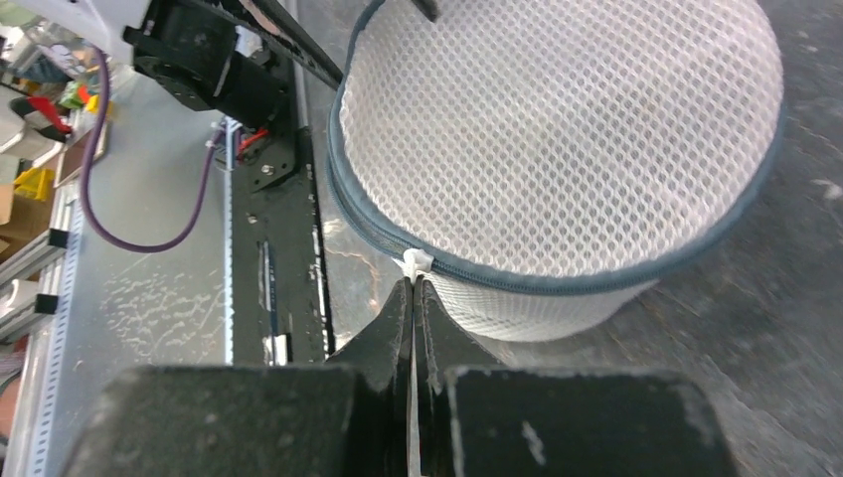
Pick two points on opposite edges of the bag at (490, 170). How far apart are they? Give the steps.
Real size ~ 15.1 cm
Endpoints: (327, 170), (767, 170)
Apparent size = 767 - 327 = 440 px
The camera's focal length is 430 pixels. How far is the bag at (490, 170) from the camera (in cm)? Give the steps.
Depth = focal length * real size / apparent size = 430 * 15.1 / 440 = 14.8 cm
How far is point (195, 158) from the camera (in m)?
0.545
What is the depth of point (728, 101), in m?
0.146
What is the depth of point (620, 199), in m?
0.144
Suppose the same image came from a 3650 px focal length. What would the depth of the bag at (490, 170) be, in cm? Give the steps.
Depth = focal length * real size / apparent size = 3650 * 15.1 / 440 = 125.3 cm
